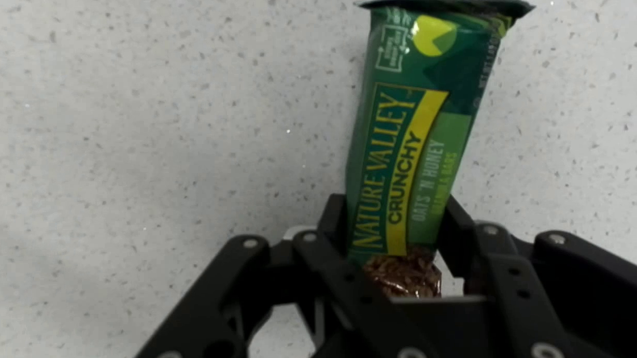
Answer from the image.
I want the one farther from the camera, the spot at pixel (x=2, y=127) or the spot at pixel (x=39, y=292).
The spot at pixel (x=39, y=292).
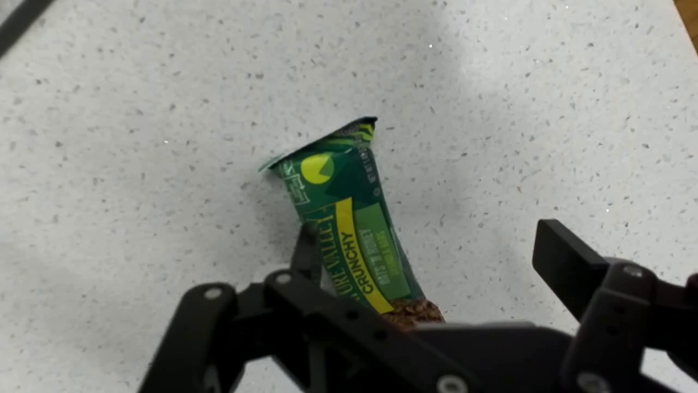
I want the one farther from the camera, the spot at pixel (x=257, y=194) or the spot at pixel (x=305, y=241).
The spot at pixel (x=257, y=194).
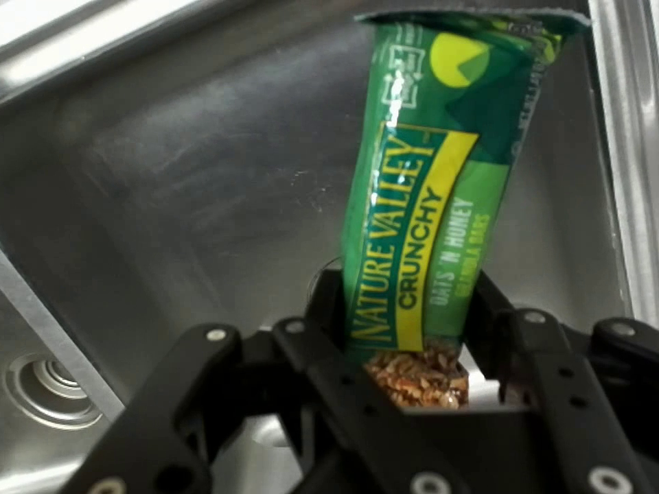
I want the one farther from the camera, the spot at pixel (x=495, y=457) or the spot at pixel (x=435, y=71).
The spot at pixel (x=435, y=71).
